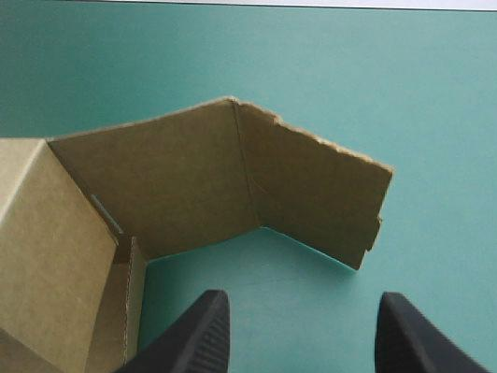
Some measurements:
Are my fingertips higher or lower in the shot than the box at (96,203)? lower
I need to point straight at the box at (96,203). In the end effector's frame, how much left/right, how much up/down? left by 14.4 cm / down by 4.3 cm
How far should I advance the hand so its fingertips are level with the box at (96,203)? approximately 20.4 cm
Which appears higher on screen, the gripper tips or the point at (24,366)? the gripper tips
